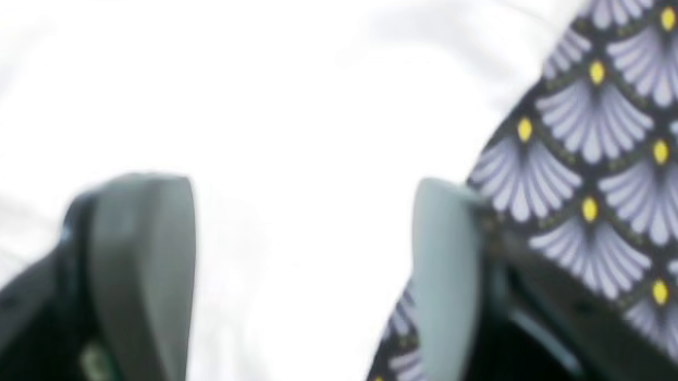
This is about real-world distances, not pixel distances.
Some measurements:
(1) The point at x=584, y=233 and the point at x=159, y=89: distance?
Solution: ~5.2 in
(2) Estimate the camera's range to the point at x=395, y=295.
Solution: ~6.8 in
(3) What's the distance between the point at x=395, y=295 and the point at x=239, y=232?
Solution: ~1.9 in
(4) Tell me how far into the scene the point at x=584, y=233 sits, measured from the camera.
Solution: ~7.1 in
(5) Need depth of the point at x=458, y=11 from the camera.
Solution: ~7.5 in
(6) What's the depth of the point at x=239, y=232 in this frame?
Solution: ~6.9 in
